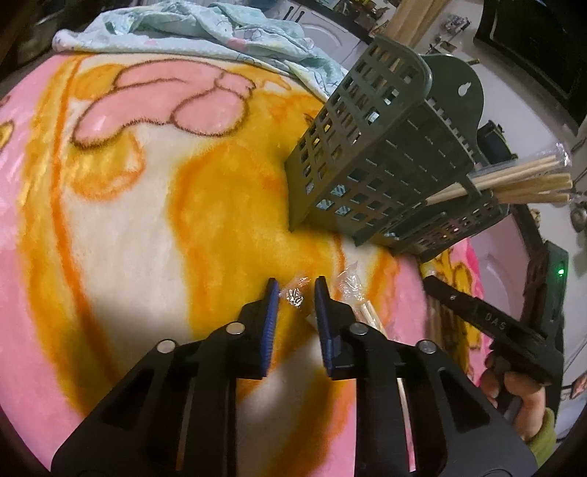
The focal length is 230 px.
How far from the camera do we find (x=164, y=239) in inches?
3.87

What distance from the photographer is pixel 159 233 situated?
0.098 meters

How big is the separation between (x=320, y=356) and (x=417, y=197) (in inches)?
4.33

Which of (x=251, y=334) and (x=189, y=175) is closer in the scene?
(x=251, y=334)

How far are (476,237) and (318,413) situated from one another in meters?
0.586

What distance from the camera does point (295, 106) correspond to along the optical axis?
0.747 feet

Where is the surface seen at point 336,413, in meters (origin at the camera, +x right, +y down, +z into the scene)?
(0.025, 0.103, 0.098)

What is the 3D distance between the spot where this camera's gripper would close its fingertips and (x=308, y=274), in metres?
0.014

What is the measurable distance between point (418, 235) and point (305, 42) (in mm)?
333

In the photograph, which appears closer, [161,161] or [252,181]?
[161,161]

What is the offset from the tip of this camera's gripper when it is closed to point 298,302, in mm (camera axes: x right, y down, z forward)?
(3, 4, -8)

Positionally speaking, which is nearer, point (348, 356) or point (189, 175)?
point (348, 356)

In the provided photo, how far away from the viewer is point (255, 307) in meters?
0.094

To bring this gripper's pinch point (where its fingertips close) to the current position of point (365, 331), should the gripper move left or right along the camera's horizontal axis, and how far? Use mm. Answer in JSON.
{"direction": "right", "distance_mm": 27}

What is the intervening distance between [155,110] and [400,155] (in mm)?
167

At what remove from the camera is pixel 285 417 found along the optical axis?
0.085m

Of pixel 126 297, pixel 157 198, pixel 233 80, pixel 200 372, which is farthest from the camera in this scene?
pixel 233 80

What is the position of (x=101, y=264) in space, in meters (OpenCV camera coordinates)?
(-0.088, 0.014, 0.075)

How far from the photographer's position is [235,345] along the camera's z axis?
7.1 cm

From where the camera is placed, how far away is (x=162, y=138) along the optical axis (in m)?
0.121

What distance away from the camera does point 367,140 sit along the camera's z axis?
9.2cm

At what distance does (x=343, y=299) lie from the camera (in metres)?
0.138

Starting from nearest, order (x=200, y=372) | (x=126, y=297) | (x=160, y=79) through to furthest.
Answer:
(x=200, y=372)
(x=126, y=297)
(x=160, y=79)

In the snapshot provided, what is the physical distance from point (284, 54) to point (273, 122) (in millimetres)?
164

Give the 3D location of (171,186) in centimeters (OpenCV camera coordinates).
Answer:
(-6.8, -2.6, 11.2)

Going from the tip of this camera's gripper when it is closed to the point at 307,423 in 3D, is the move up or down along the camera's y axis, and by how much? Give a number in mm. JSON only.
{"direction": "down", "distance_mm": 66}

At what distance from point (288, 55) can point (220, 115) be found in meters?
0.192
